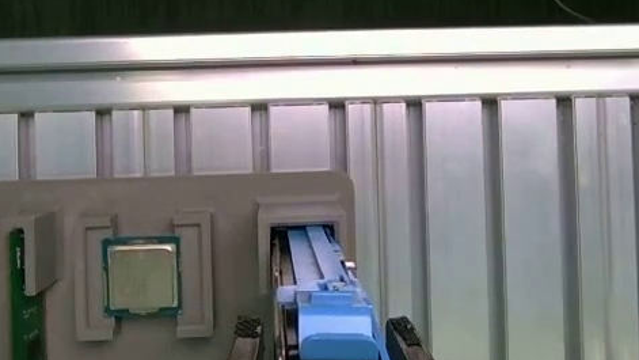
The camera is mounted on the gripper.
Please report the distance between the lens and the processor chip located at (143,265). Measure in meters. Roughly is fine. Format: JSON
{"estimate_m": 0.25}
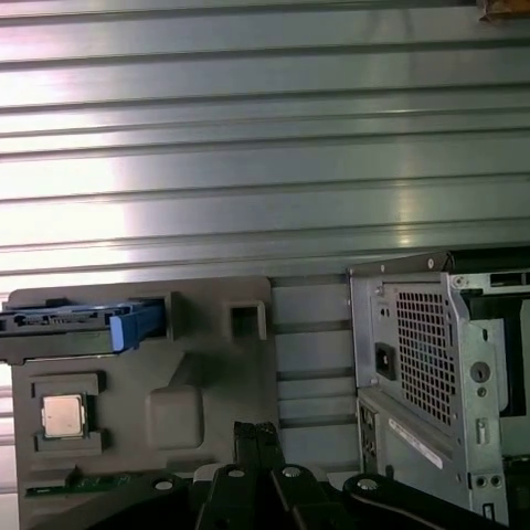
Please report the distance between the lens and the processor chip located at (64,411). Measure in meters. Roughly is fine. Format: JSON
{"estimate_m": 0.34}
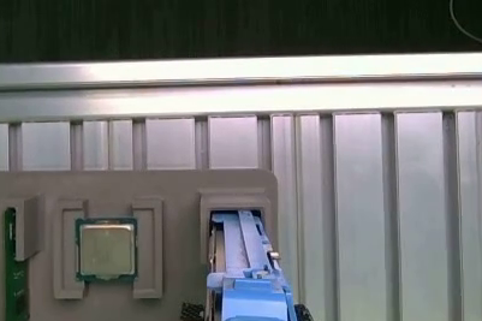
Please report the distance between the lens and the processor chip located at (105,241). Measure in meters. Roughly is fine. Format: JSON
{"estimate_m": 0.28}
